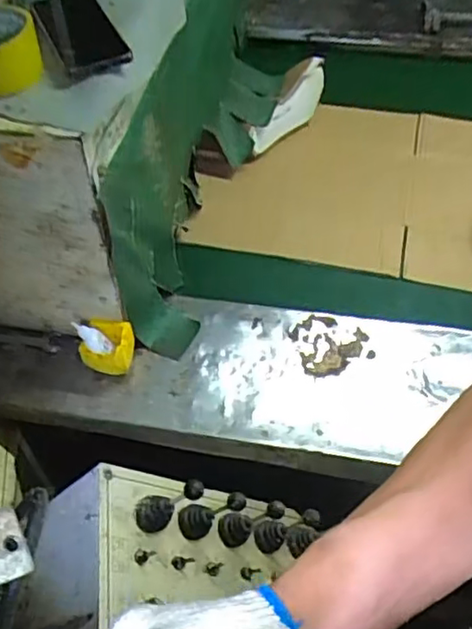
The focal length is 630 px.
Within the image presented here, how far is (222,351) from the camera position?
906 millimetres

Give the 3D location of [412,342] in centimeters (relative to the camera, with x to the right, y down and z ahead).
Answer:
(25.2, 4.1, 90.9)

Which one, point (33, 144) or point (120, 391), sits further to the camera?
point (120, 391)

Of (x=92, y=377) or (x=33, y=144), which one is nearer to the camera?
(x=33, y=144)

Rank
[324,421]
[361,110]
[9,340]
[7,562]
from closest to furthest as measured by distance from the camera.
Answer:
[7,562] < [324,421] < [9,340] < [361,110]

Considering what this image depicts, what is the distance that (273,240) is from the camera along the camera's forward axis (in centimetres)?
112.5

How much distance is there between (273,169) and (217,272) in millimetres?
266

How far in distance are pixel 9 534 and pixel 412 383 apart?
637 millimetres

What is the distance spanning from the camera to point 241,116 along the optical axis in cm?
119.0

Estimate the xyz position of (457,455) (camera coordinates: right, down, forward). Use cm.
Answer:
(12.6, 8.0, 35.7)

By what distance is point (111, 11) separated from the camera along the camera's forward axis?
0.81 meters

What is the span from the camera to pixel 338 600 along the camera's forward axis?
321 mm

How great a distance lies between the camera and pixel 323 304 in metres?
1.07

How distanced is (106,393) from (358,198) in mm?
577

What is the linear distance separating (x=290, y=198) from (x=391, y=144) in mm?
218

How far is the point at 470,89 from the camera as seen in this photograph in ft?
4.24

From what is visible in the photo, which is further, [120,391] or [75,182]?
[120,391]

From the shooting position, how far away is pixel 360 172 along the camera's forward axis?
1.18 meters

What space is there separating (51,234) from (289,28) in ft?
2.89

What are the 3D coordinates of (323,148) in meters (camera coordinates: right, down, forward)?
(0.162, -0.306, 1.234)

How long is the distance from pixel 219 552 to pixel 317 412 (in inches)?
9.38

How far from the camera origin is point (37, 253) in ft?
2.59

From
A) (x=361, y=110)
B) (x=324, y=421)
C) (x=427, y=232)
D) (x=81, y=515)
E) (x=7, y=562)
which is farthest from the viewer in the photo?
(x=361, y=110)
